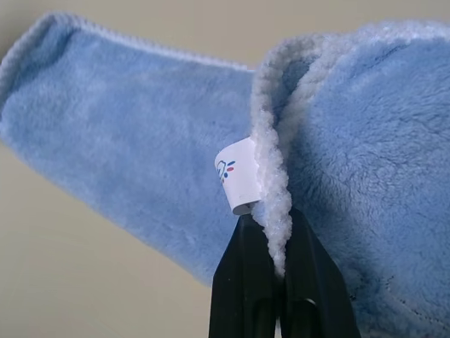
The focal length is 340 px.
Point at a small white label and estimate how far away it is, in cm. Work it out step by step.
Pixel: (236, 166)
Opposite edges: (222, 184), (256, 172)
Span in pixels = √((256 - 222)² + (184 - 172)²) = 36 px
Physical span ≈ 1.4 cm
Depth = focal length · physical span / span in pixels = 340 · 1.4 / 36 = 13.2 cm
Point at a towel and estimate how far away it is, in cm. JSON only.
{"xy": [382, 126], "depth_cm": 15.2}
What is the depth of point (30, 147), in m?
0.24
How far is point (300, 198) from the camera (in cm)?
15.7
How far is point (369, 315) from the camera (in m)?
0.14
